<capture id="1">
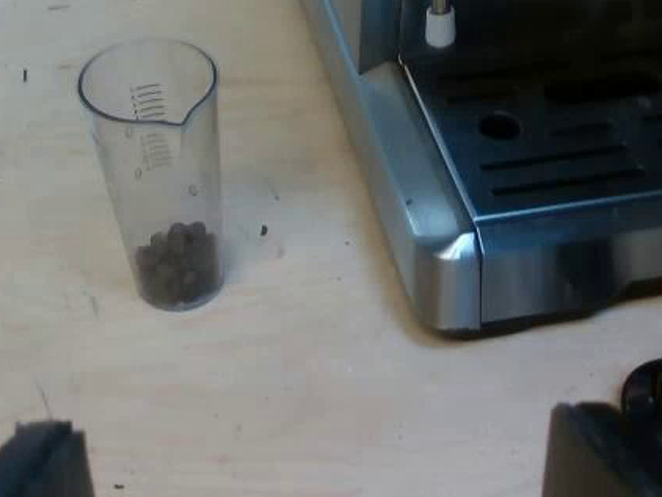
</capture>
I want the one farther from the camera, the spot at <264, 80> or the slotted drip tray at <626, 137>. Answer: spot at <264, 80>
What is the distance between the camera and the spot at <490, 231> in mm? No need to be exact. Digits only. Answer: 380
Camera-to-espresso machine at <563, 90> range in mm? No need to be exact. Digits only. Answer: 444
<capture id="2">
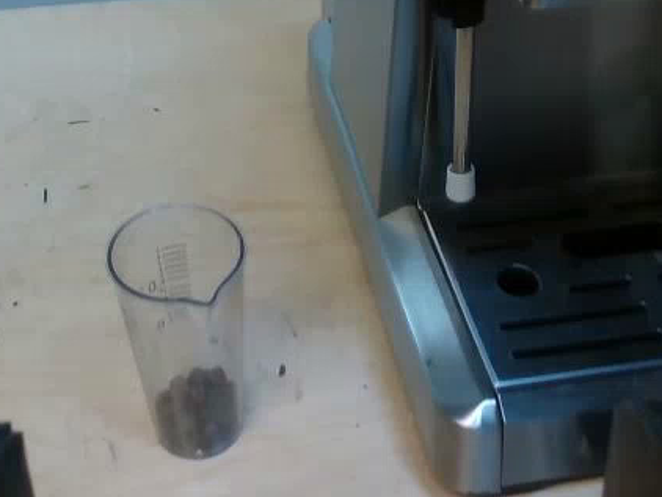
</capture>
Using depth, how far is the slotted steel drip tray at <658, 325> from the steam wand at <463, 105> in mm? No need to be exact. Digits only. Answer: 125
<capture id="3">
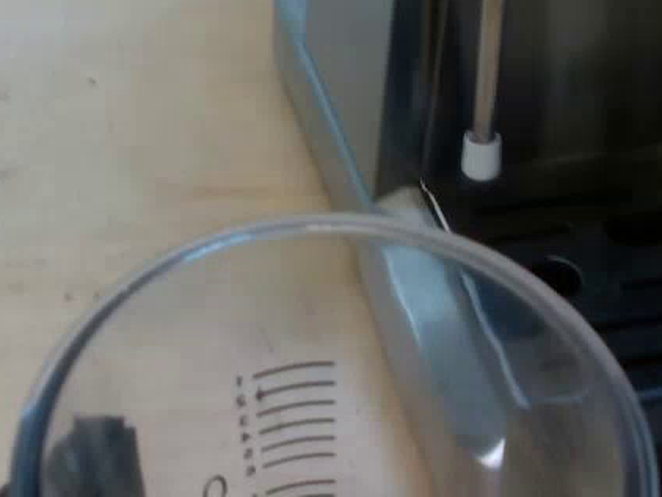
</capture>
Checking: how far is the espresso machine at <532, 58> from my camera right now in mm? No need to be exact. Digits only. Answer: 339
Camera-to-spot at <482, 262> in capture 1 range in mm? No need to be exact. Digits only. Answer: 378
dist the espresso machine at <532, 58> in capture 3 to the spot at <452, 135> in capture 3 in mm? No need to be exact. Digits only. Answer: 38
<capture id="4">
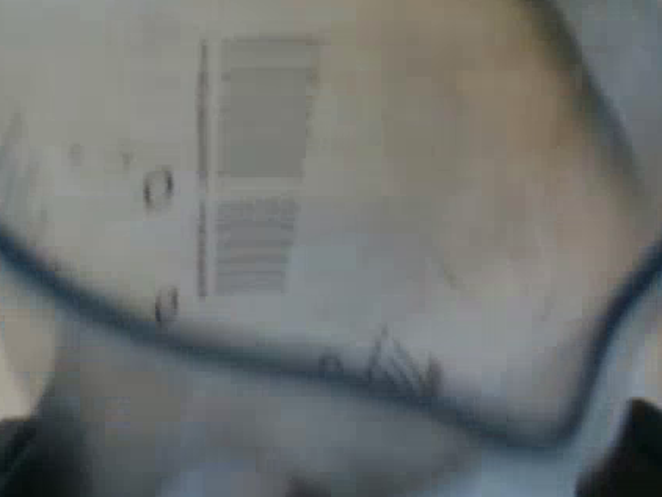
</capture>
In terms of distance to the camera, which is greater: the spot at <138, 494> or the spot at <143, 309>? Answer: spot at <143, 309>
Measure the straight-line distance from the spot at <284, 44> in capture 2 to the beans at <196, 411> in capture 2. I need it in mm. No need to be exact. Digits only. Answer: 333
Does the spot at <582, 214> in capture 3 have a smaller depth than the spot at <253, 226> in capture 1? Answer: yes
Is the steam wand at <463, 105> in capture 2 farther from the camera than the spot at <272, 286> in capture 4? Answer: yes
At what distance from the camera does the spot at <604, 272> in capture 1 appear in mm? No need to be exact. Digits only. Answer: 397
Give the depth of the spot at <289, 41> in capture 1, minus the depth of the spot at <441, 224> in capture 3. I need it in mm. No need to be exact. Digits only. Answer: 210
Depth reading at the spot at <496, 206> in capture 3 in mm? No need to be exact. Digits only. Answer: 362
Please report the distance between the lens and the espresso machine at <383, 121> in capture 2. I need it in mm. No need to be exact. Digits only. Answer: 432
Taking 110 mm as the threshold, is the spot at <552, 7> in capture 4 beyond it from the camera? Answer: yes
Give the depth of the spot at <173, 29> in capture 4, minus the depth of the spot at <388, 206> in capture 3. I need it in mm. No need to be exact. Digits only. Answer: -136
